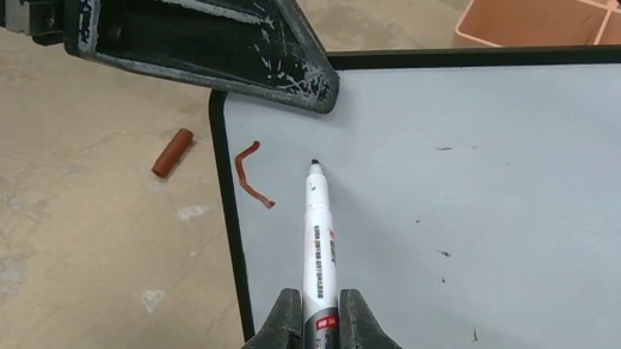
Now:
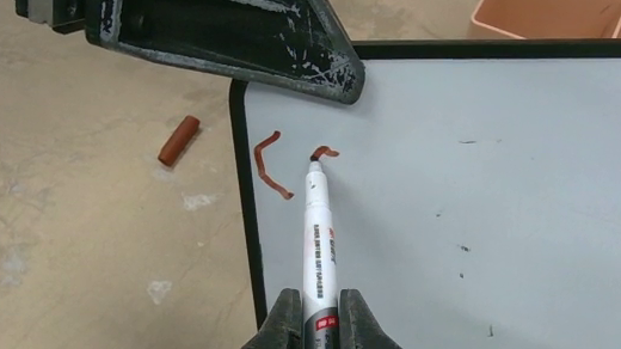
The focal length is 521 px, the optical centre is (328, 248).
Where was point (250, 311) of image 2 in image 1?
[238, 321]
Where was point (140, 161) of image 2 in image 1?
[135, 174]
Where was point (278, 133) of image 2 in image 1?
[258, 143]
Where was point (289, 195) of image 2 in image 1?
[271, 204]
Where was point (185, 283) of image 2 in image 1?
[178, 292]
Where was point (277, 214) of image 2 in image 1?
[260, 223]
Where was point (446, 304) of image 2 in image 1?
[428, 307]
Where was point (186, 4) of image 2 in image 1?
[166, 16]
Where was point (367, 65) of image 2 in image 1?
[341, 75]
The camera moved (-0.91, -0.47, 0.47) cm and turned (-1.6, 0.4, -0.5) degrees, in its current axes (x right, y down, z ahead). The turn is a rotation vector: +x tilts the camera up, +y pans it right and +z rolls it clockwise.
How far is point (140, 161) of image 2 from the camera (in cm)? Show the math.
Same point in image 1: (135, 174)
Lens distortion: small
Without the rotation = (135, 174) rotated by (1.6, -0.4, 0.5) degrees = (131, 157)
Disparity in x = 131 - 140 = -9 px, too small to triangulate
Depth ≈ 39.1 cm
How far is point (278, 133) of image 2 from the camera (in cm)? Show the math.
Same point in image 1: (258, 143)
Lens distortion: small
Without the rotation = (258, 143) rotated by (1.6, -0.4, 0.5) degrees = (255, 127)
Disparity in x = 255 - 278 = -23 px
Pixels from centre = 255 - 328 = -73 px
Depth = (focal length * move right - pixels from centre * move ahead) / disparity = (521 * (-0.91) - (-73) * 0.47) / (-23) = (-474.11 - (-34.31)) / (-23) = -439.8 / (-23) = 19.1 cm
